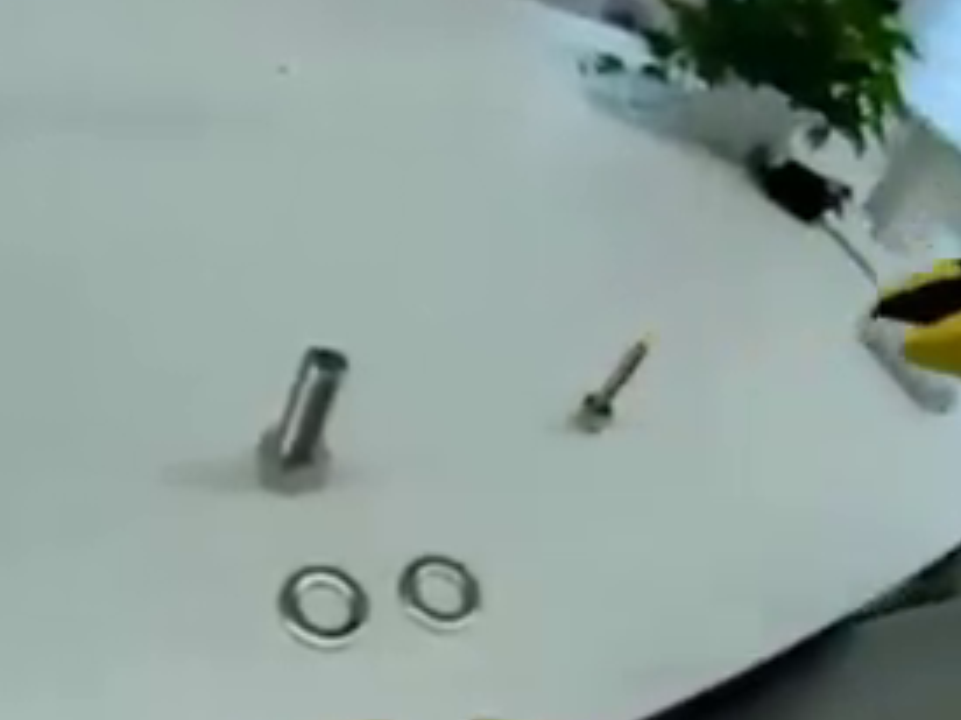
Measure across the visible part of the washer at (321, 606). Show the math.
Actual size ≈ 3.5 cm
Edges: (281, 606), (368, 606)
Size in the image = 368 − 281 = 87 px
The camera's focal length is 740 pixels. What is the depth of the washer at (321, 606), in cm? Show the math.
Distance = focal length × actual size / size in the image = 740 × 3.5 / 87 = 29.8 cm
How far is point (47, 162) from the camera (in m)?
0.42
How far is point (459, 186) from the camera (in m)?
0.57
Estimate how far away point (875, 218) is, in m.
1.08
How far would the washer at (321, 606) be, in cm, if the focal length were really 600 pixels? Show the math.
Distance = focal length × actual size / size in the image = 600 × 3.5 / 87 = 24.1 cm
